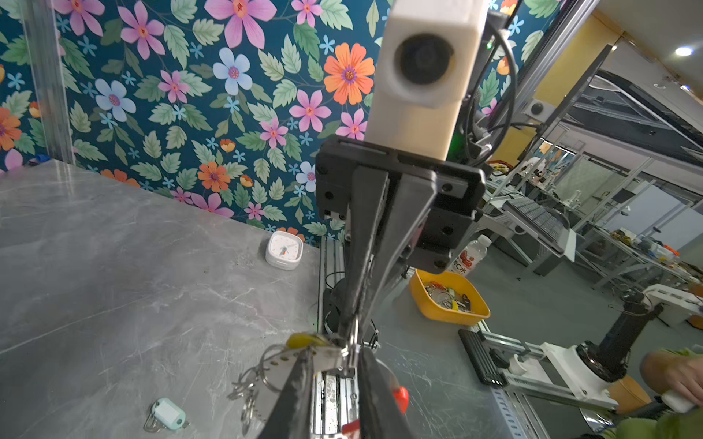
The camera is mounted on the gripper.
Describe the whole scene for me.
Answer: A robot gripper reaches over a grey marbled table, holding a bunch of keys or metal rings, with a small white square object and a pale tag lying on the table. Behind the table is a dark blue wall covering with bright flowers and leaves. To the right is a workshop-like room with a yellow bin, a laptop, another robot arm and part of a person.
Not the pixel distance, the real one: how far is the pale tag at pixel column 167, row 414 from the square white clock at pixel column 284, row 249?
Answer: 36.8 cm
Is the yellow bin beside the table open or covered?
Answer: Open
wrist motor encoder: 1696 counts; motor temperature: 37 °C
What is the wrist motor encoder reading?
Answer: The wrist motor encoder reads 1696 counts.
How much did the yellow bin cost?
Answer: Can't tell from the photo.
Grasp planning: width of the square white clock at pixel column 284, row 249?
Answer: 9.5 cm
